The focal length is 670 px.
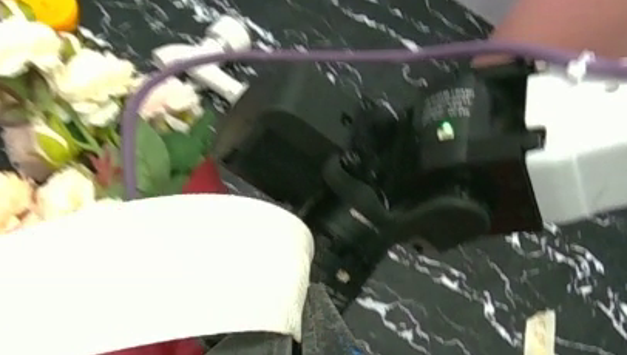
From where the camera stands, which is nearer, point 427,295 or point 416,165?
point 416,165

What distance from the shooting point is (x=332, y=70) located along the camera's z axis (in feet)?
2.211

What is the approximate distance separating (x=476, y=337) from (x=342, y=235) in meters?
0.238

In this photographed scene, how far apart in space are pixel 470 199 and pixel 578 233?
14.62 inches

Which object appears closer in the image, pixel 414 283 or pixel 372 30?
pixel 414 283

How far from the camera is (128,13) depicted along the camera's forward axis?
0.653 meters

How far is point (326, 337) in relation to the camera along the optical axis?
105mm

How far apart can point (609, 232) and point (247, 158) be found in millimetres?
441

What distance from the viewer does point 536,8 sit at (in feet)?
1.888

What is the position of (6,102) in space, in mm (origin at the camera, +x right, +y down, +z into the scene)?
(-215, -52, 467)

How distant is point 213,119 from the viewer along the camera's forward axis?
0.552 meters

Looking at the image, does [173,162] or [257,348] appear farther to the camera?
[173,162]

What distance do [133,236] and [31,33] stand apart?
432mm

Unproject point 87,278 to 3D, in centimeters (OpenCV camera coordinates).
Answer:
(-3.2, 1.5, 9.5)

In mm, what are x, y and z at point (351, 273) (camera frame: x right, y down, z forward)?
(21, 54, 372)

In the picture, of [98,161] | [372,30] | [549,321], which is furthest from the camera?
[372,30]

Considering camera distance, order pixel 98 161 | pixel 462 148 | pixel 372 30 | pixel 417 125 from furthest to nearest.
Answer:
pixel 372 30
pixel 98 161
pixel 417 125
pixel 462 148

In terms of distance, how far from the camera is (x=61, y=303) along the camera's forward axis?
9.3 cm

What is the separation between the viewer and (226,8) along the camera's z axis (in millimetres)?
689

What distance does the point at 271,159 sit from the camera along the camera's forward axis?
0.340m

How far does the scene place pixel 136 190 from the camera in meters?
0.443

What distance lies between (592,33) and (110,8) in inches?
17.23

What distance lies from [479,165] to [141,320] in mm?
231
